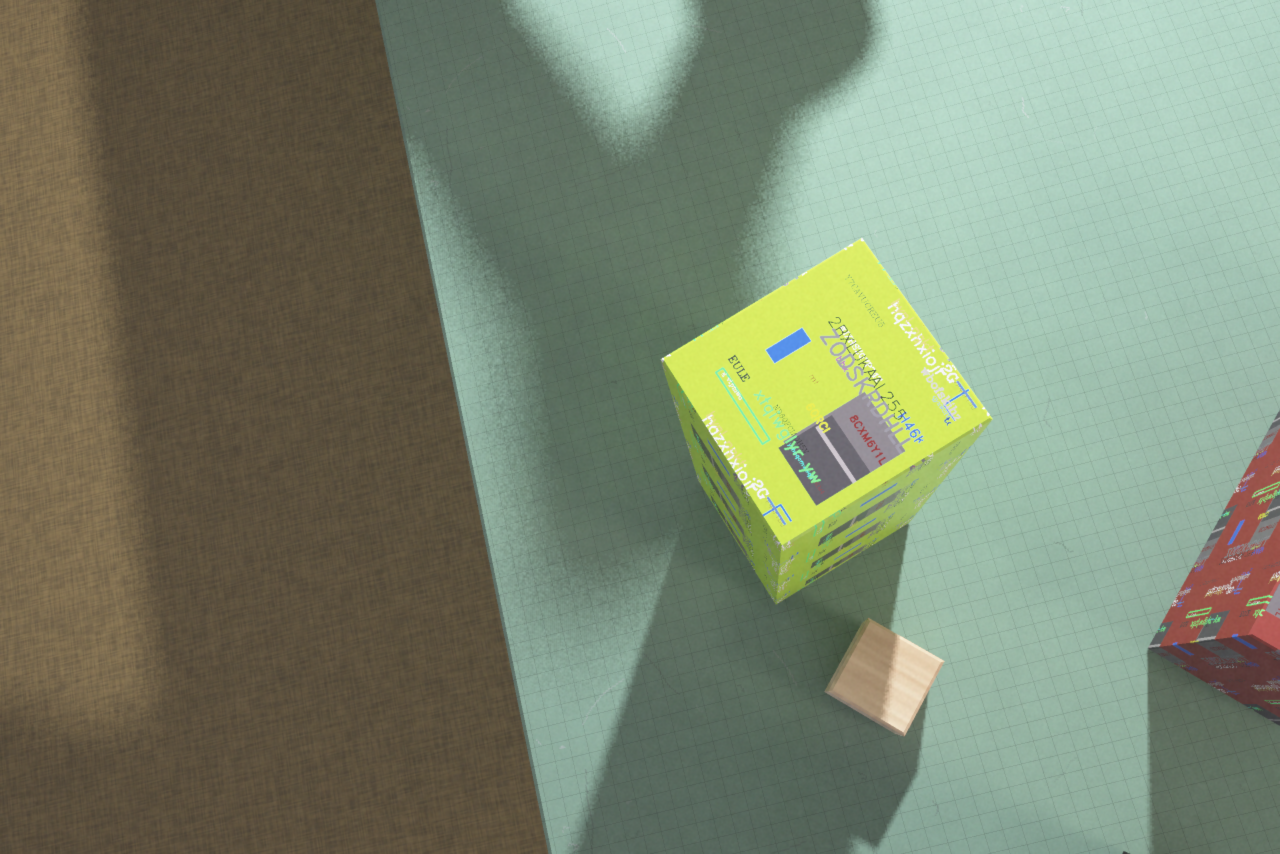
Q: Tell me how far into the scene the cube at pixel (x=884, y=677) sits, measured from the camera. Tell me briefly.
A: It's about 461 millimetres away.
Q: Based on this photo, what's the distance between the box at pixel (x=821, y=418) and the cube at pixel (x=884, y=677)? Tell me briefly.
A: That's roughly 179 millimetres.
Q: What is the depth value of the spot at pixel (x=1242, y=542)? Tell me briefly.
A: Estimated at 445 millimetres.
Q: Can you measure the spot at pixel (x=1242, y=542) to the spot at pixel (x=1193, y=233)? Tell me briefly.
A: I get 164 millimetres.
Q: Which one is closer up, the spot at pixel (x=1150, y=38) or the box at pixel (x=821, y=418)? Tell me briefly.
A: The box at pixel (x=821, y=418) is closest.
